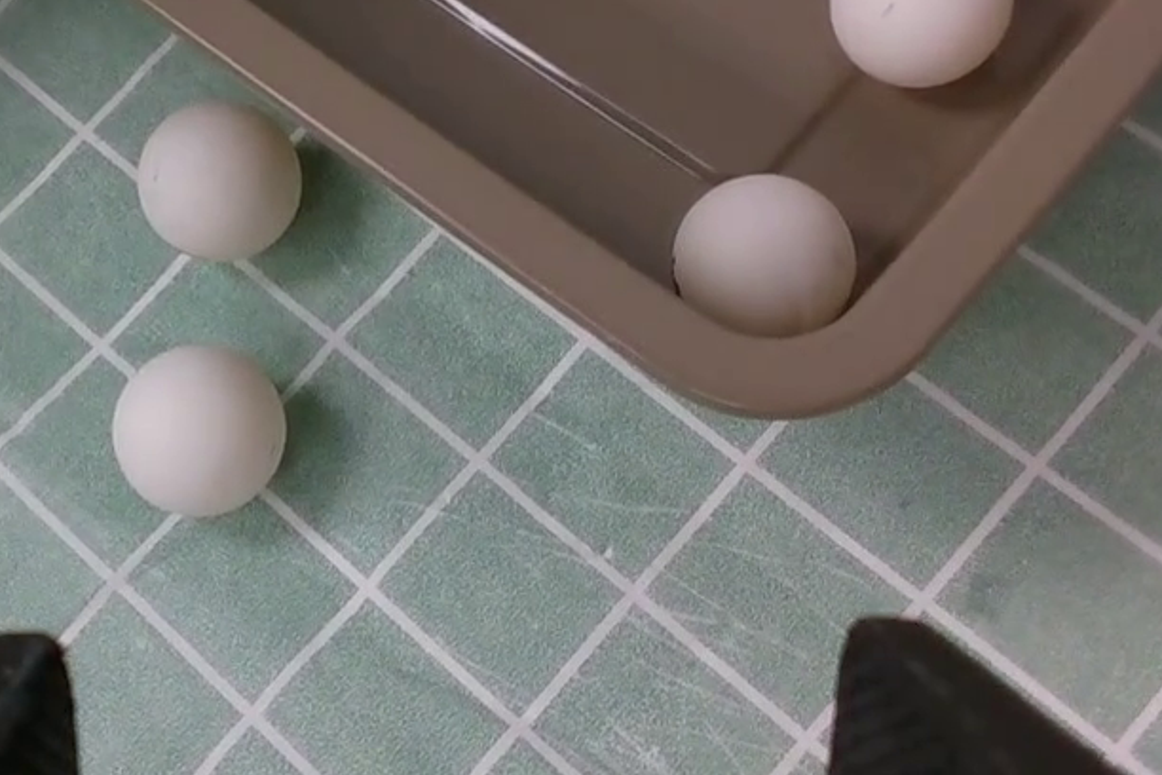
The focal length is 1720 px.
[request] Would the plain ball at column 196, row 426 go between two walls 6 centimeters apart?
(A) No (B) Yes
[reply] (B)
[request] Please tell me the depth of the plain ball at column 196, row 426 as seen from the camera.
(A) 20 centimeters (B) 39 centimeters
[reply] (B)
